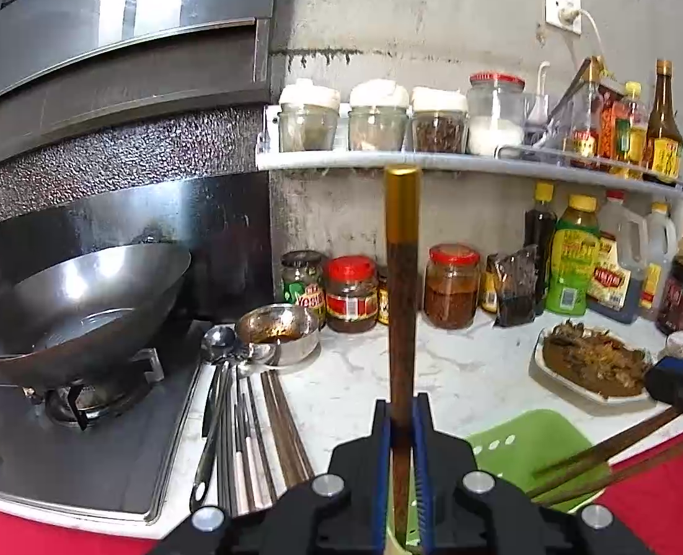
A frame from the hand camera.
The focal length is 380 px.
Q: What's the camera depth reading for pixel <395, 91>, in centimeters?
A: I'd say 46.5 cm.
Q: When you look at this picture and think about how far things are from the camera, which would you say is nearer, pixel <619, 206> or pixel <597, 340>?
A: Pixel <597, 340>, by the look of it.
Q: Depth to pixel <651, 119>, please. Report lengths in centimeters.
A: 51.6 cm.
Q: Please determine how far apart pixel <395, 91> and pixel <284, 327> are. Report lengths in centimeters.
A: It comes to 37.0 cm.
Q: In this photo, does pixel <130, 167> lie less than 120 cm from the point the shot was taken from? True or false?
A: True.
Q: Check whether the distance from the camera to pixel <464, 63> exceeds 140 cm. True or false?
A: False.
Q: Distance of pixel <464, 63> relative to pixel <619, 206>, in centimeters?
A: Best guess: 41.2 cm.
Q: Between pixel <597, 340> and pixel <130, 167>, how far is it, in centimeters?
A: Best guess: 82.3 cm.
